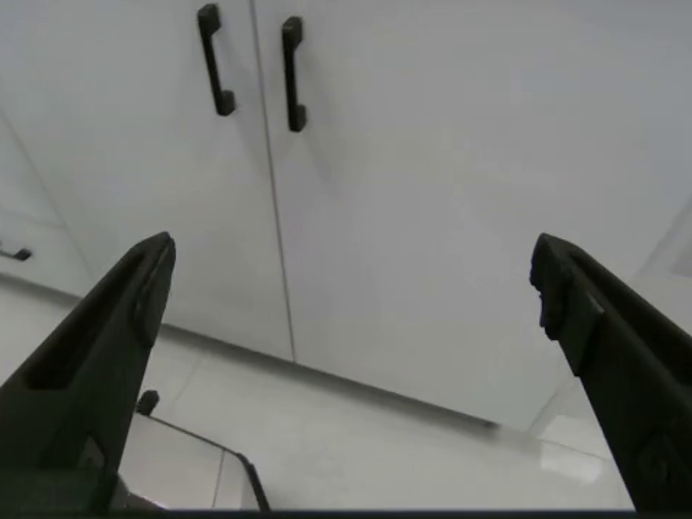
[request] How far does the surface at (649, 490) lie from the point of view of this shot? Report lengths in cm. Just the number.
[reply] 8.2
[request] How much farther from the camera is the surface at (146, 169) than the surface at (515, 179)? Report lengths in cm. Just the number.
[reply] 15.9
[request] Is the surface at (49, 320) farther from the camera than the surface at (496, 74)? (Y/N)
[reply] Y
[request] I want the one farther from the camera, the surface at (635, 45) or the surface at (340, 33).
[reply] surface at (340, 33)
